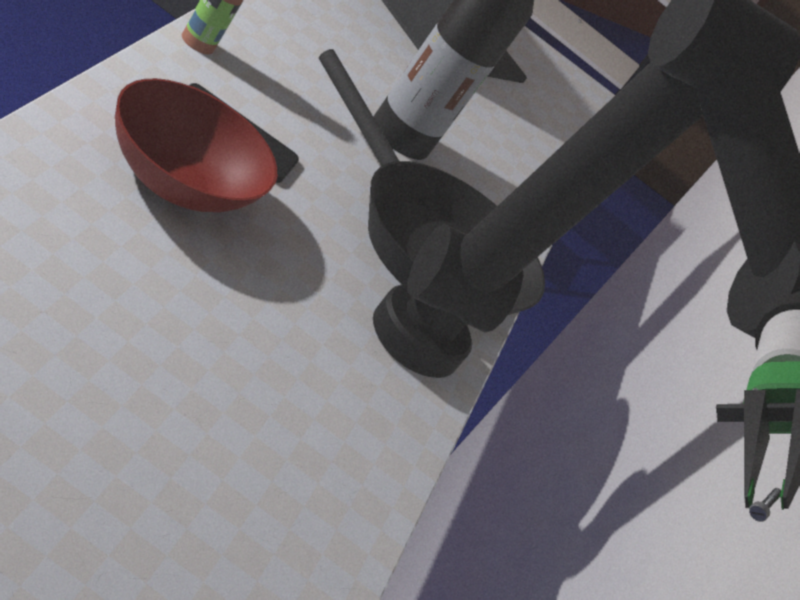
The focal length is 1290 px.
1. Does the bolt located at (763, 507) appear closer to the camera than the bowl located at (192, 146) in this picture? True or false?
True
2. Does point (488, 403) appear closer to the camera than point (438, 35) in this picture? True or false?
False
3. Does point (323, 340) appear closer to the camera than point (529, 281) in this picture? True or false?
True
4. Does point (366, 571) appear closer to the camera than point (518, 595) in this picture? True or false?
True
